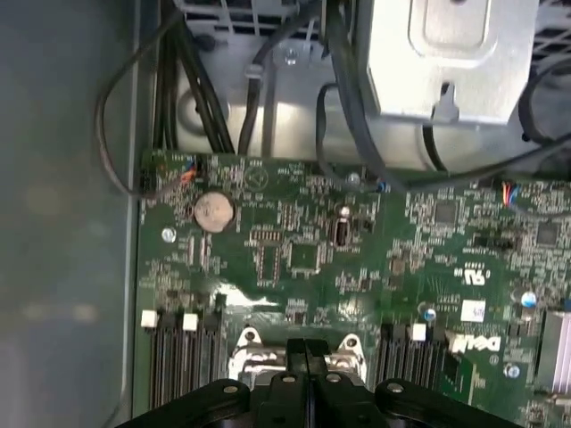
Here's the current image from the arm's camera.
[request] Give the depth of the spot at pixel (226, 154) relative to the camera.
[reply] The camera is 18.7 cm from the spot at pixel (226, 154).
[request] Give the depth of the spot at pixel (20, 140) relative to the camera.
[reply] The camera is 10.2 cm from the spot at pixel (20, 140).
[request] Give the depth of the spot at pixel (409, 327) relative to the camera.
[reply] The camera is 18.3 cm from the spot at pixel (409, 327).
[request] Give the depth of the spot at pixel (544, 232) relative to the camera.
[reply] The camera is 19.4 cm from the spot at pixel (544, 232).
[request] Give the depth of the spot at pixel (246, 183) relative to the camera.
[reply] The camera is 18.8 cm from the spot at pixel (246, 183).
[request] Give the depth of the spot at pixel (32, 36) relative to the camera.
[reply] The camera is 10.4 cm from the spot at pixel (32, 36).
